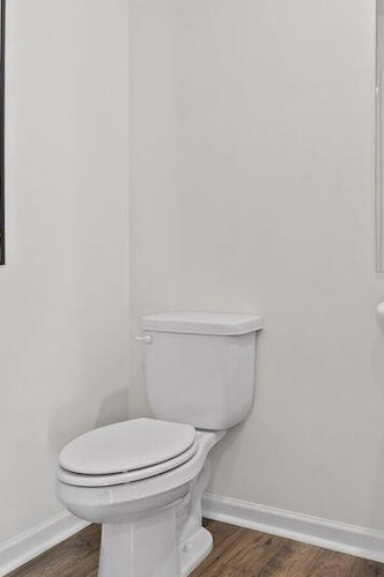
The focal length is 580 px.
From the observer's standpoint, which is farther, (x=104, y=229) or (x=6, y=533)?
(x=104, y=229)

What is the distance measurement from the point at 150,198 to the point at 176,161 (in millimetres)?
190

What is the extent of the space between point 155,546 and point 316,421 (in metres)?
0.67

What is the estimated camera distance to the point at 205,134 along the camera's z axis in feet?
7.29

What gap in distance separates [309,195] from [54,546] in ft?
4.96

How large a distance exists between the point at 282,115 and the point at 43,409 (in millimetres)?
1339

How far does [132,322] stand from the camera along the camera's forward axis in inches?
98.2

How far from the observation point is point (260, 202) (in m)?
2.09

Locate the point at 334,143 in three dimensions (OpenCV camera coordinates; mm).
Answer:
(488, -494, 1927)

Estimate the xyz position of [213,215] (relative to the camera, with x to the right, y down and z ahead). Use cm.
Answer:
(9, -28, 221)

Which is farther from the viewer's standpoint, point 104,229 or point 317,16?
point 104,229

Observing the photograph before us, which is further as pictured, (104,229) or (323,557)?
(104,229)

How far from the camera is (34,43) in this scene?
2014 millimetres

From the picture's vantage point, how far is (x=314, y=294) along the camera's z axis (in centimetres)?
200

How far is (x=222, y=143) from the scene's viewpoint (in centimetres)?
218

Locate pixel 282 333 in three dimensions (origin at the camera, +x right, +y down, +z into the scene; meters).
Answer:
(0.33, 0.16, 2.07)

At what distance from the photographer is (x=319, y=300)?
199 cm

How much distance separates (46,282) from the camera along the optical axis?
211 centimetres

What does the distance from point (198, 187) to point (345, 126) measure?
62 centimetres

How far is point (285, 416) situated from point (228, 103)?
1.17 m

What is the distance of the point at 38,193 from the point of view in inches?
81.2
